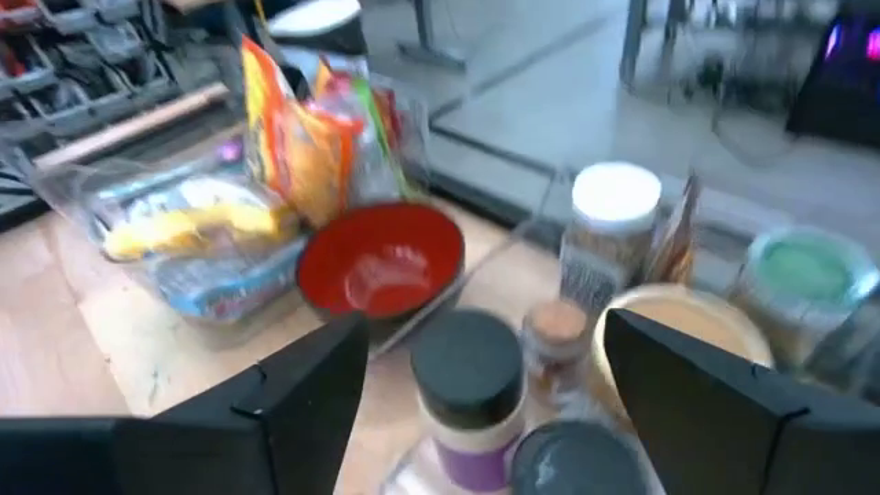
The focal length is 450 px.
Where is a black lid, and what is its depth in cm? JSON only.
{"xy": [465, 349], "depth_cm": 17.1}
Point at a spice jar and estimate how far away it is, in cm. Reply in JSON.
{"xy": [615, 191], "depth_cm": 23.7}
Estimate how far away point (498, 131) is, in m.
2.17
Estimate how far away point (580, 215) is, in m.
0.24
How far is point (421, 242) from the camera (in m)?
0.33
